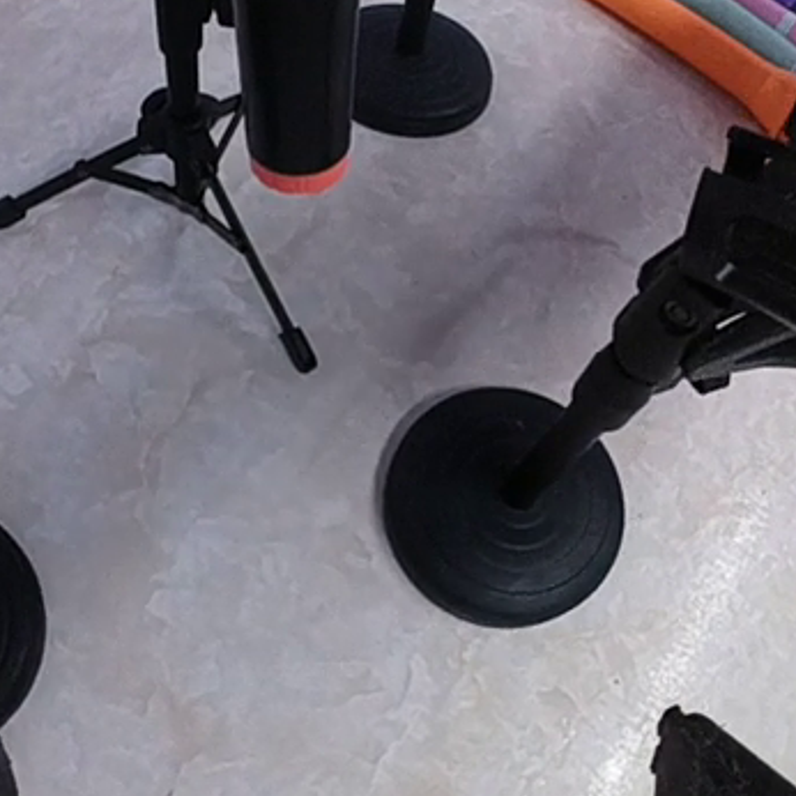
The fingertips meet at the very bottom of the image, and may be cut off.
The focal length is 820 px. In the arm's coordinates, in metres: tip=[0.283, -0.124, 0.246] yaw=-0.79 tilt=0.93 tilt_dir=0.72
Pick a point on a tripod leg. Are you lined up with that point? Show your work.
Tripod leg: pixel (302, 353)
Spot straight below the gripper: (292, 762)
Offset right in the image ≈ 0.006 m
Offset up in the image ≈ 0.183 m
Image right, in the arm's axes = (cos(yaw), sin(yaw)) = (cos(-0.79), sin(-0.79)) = (0.704, -0.710)
Image up, in the arm's axes = (-sin(yaw), cos(yaw)) = (0.710, 0.704)
Move = offset right × image right + offset up × image up = 0.006 × (0.704, -0.710) + 0.183 × (0.710, 0.704) = (0.134, 0.125) m
New position = tip + move = (0.283, -0.124) + (0.134, 0.125) = (0.417, 0.001) m
Length of the move = √(0.134² + 0.125²) = 0.183 m
Lined up (within 0.02 m)? 0.183 ≥ 0.02, so no
